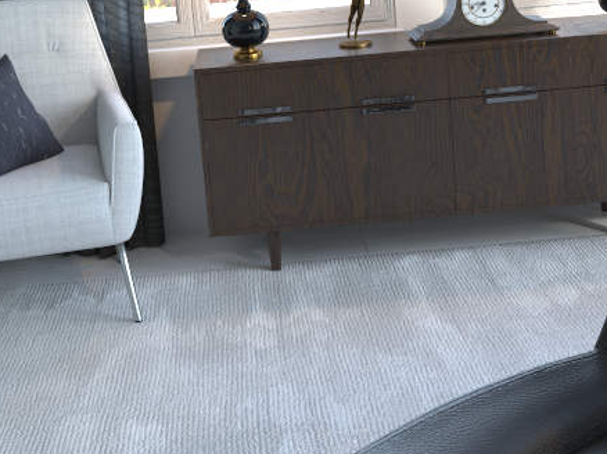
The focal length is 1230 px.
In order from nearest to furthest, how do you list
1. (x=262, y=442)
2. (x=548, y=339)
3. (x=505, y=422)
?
(x=505, y=422) < (x=262, y=442) < (x=548, y=339)

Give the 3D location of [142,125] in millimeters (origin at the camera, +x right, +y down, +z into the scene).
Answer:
(-493, -310, 3730)

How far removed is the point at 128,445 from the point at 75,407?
248mm

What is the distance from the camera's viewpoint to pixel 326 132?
11.2 ft

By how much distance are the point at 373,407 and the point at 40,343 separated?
958mm

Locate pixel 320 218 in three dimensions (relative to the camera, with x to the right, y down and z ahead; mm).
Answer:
(48, -27, 3477)

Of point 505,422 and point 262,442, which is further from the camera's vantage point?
point 262,442

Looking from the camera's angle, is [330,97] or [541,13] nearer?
[330,97]

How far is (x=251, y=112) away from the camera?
11.1 ft

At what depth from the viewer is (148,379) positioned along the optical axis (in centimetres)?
288

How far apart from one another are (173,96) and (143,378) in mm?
1227

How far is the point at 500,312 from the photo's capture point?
10.2 feet

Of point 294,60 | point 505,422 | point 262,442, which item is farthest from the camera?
point 294,60

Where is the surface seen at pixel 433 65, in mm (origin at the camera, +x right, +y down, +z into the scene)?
(358, -444, 3366)

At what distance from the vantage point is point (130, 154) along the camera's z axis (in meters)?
3.13

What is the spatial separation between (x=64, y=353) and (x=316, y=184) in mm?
842

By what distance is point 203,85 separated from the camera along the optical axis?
11.0 ft

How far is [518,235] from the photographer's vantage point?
3693mm

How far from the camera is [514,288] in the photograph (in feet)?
10.7

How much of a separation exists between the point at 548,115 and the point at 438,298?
62 centimetres

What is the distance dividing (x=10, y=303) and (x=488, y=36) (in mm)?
1542

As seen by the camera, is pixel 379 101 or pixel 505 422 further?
pixel 379 101

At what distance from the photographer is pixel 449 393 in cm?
269
